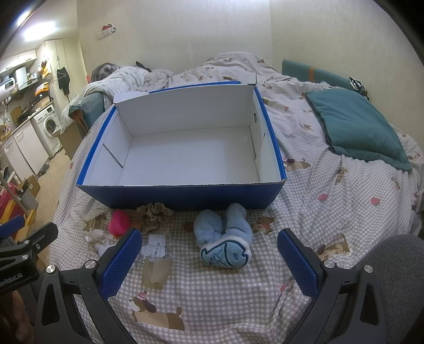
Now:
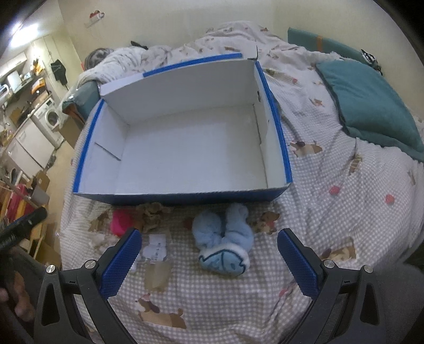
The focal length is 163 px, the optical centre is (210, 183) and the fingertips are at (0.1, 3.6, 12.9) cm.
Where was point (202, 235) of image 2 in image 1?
[203, 232]
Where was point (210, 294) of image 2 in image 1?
[211, 290]
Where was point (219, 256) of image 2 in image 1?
[222, 247]
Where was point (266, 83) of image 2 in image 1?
[263, 105]
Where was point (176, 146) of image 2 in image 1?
[177, 157]
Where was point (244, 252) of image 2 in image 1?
[246, 243]
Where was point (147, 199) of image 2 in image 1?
[153, 197]
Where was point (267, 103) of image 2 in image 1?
[263, 119]
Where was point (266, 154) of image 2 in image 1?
[260, 166]
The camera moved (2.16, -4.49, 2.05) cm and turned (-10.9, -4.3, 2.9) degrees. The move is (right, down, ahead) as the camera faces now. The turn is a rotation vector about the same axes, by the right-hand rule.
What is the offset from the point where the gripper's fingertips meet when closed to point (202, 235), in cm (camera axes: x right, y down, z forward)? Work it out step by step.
Same point in image 1: (203, 232)
Lens distortion: small
Without the rotation = (203, 232) rotated by (10.9, 4.3, -2.9) degrees = (217, 200)
Disparity in y = 200 - 235 = -35 px
Pixels from centre = 200 - 183 = 17 px
Depth = (focal length * move down - pixels from centre * move ahead) / disparity = (163 * (-4.49) - 17 * 2.05) / (-35) = (-731.87 - 34.85) / (-35) = -766.72 / (-35) = 21.9 cm
Right of the camera ≈ -1.1 cm
Down from the camera ≈ 7.3 cm
Offset = (right, down, depth) - fingertips = (-1.1, 7.3, 21.9) - (0.1, 3.6, 12.9) = (-1.2, 3.7, 9.0) cm
Between the fingers? no
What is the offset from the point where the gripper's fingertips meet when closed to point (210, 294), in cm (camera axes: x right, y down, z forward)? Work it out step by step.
Same point in image 1: (211, 290)
Lens distortion: too large to triangulate
Depth by eye ≈ 17.8 cm
Right of the camera ≈ 0.0 cm
Down from the camera ≈ 14.6 cm
Offset = (right, down, depth) - fingertips = (0.0, 14.6, 17.8) - (0.1, 3.6, 12.9) = (-0.1, 11.0, 4.9) cm
Between the fingers? no
